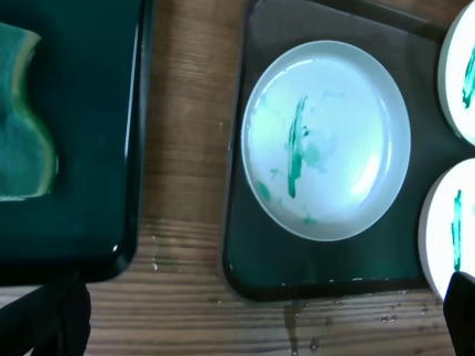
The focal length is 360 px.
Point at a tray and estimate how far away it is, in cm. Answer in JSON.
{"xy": [280, 267], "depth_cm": 33.9}
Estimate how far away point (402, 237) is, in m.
0.398
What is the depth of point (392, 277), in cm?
39.6
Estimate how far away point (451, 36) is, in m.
0.372
